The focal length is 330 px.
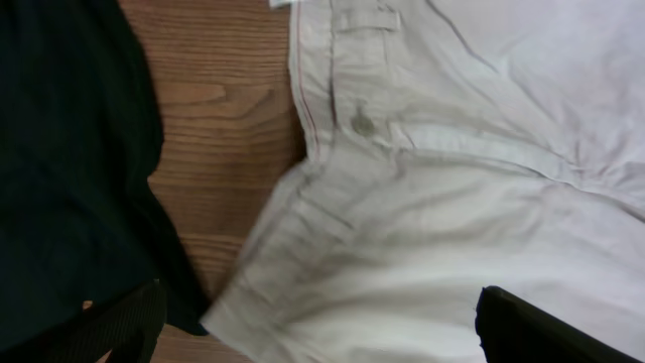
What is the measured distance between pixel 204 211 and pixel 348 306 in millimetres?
146

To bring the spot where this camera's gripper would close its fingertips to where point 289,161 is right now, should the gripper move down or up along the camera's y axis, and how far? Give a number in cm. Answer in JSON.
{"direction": "up", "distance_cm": 5.1}

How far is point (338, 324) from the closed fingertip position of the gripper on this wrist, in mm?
207

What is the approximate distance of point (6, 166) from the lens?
24.4 cm

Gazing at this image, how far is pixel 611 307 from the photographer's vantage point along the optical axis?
0.27 m

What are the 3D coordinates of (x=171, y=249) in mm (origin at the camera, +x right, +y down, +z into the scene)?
(-126, 55, 270)

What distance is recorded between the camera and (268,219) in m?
0.27

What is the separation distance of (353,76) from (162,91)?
6.09 inches

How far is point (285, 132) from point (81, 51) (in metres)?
0.16

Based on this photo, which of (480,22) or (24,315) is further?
(24,315)

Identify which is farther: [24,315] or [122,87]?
[24,315]

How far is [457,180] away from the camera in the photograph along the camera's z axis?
26.3 centimetres

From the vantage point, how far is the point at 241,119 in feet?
0.87

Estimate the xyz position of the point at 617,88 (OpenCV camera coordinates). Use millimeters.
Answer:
(226, -73, 249)

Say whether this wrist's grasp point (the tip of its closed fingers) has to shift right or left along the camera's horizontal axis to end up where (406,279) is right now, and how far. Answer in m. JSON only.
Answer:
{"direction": "right", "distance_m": 0.070}

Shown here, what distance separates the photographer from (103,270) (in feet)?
0.89

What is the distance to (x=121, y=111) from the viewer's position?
0.24 m

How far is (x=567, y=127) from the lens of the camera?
25.5cm

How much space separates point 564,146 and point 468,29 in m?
0.12

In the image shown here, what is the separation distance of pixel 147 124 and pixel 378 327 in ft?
0.83

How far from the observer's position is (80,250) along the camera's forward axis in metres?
0.26

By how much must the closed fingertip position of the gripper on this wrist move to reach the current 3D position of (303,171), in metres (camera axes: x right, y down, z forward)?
(-0.016, -0.043, 0.173)

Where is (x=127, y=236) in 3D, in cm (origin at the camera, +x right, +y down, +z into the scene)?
(-15.0, 4.1, 24.8)

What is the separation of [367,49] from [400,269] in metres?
0.18
